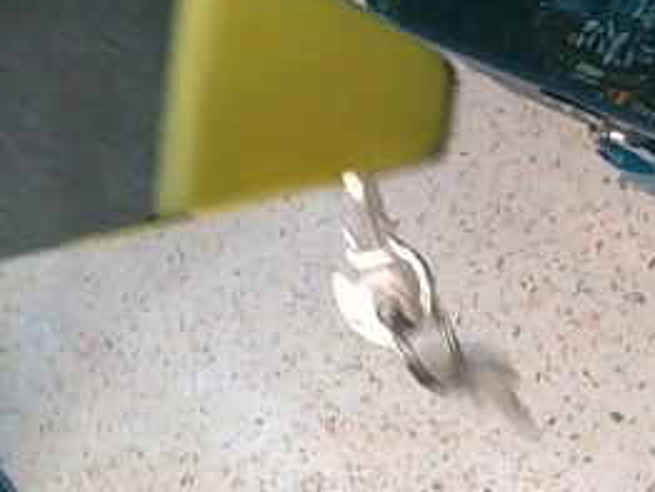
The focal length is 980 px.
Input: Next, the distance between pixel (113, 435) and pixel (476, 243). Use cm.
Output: 20.6 centimetres
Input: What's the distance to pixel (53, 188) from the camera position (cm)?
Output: 12.3 centimetres
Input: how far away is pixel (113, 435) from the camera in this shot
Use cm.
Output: 46.2 centimetres
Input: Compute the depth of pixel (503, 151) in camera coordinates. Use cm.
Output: 34.7 centimetres
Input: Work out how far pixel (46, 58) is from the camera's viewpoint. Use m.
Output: 0.122 metres
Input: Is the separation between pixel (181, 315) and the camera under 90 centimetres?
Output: yes
